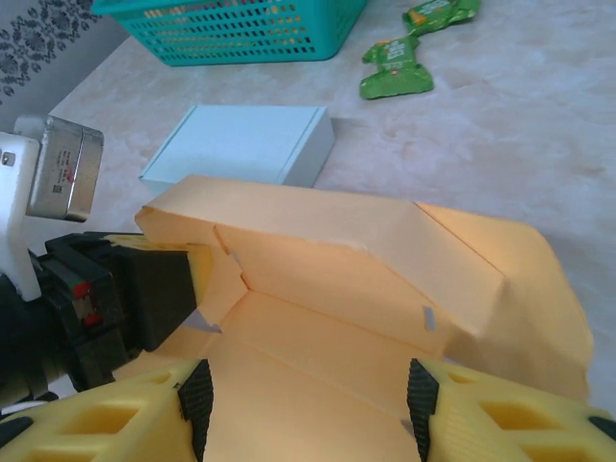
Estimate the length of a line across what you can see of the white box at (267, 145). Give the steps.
Actual span ≈ 16.8 cm
Edges: (158, 151), (334, 142)
Span in pixels = √((334 − 158)² + (151 − 142)²) = 176 px
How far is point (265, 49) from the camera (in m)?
0.450
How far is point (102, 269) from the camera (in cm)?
16.4
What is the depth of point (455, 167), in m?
0.296
